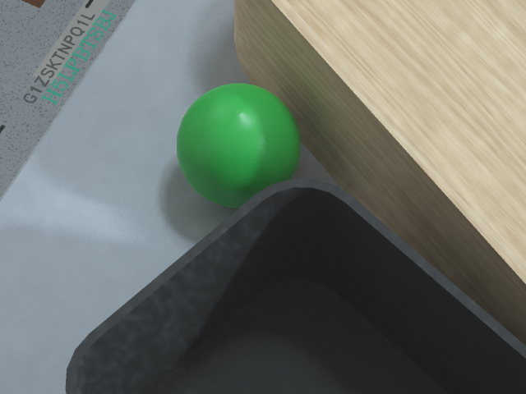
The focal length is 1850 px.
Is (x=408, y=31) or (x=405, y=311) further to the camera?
(x=408, y=31)

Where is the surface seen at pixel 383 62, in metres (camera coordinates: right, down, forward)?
(0.058, -0.065, 0.896)

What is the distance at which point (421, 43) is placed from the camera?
2.957 feet

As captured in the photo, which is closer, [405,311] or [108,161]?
[405,311]

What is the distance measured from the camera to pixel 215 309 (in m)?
0.80

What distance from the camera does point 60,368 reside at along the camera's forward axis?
0.81m

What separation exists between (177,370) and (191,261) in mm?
82

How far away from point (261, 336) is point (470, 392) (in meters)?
0.10

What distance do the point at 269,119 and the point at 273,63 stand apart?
0.144ft

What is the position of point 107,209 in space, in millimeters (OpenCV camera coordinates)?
(-72, 6, 856)

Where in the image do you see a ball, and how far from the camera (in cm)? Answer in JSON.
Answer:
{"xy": [237, 144], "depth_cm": 81.2}

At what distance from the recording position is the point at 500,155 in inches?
34.22

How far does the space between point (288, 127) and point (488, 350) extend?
14.6 centimetres

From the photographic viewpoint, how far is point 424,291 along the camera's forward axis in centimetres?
75.8

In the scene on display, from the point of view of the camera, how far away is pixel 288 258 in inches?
32.16

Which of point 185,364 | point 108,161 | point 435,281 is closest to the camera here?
point 435,281

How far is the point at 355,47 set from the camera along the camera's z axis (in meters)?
0.90

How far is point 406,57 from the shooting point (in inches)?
35.33
